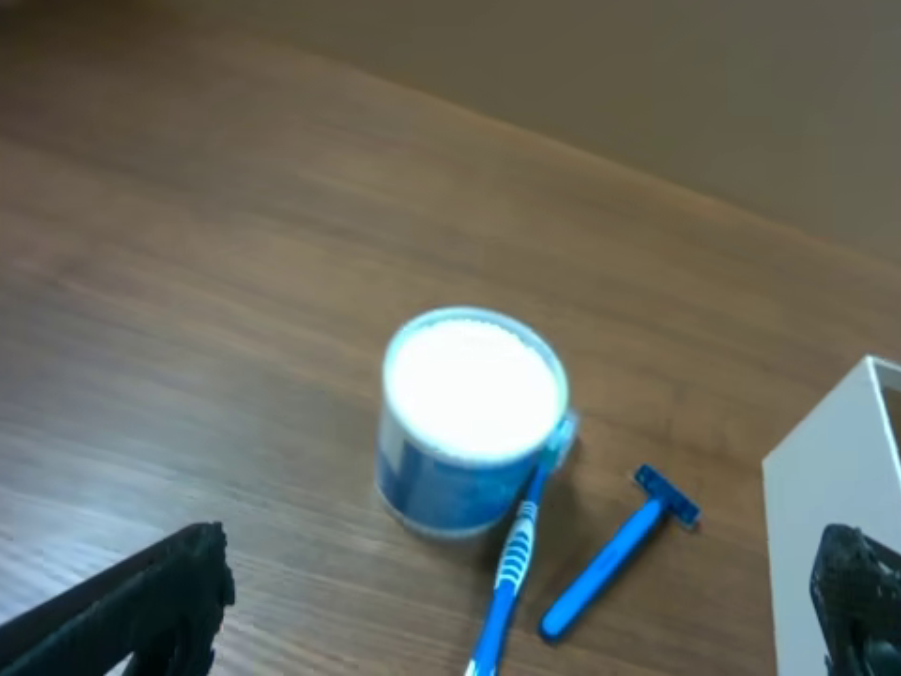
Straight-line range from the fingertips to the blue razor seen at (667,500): 26 cm.
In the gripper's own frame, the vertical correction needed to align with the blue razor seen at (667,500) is 15 cm down.
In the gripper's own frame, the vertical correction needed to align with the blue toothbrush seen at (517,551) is 15 cm down.
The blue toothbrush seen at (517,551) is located 21 cm from the end effector's fingertips.
